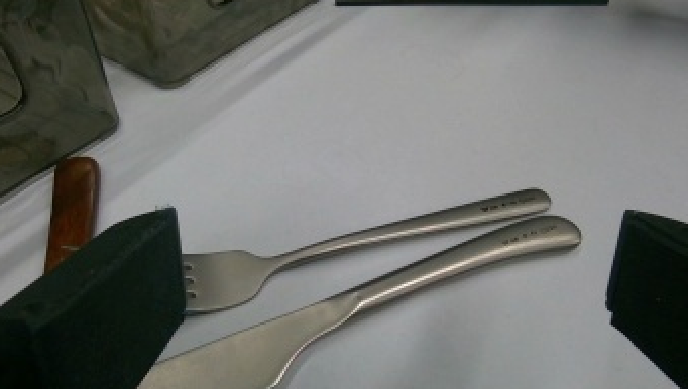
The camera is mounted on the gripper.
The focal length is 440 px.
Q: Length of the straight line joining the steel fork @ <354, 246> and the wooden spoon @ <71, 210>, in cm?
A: 10.7
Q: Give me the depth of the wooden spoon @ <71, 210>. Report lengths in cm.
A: 16.7
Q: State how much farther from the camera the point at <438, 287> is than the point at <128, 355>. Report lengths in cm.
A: 9.6
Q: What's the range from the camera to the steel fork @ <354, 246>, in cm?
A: 17.3
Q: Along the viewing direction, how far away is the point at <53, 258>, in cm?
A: 15.1
